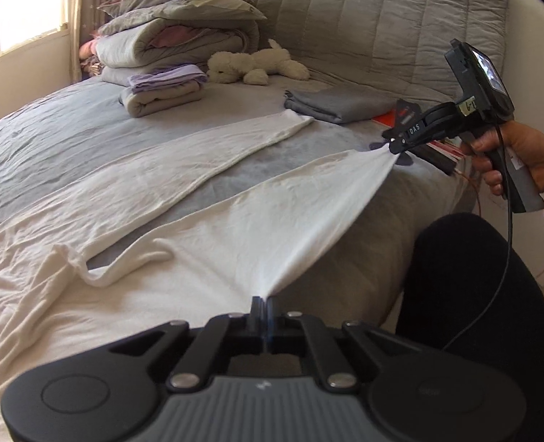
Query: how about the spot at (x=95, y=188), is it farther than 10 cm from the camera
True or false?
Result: True.
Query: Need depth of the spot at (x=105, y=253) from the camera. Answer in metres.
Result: It's 0.225 m away.
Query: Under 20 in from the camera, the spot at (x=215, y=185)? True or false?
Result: True.
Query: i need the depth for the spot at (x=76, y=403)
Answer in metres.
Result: I'd say 0.039 m.
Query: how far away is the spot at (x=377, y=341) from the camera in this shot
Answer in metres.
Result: It's 0.081 m away.
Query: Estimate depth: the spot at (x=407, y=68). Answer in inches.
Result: Looks like 25.0 in.
